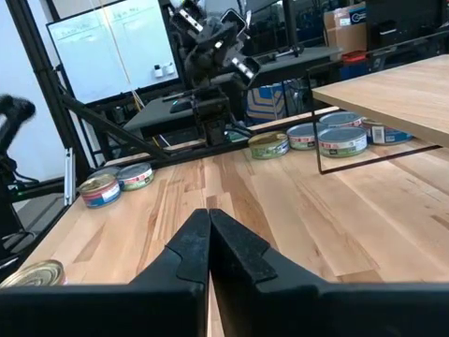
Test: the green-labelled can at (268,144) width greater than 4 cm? yes
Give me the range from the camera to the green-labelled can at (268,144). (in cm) 64.5 cm
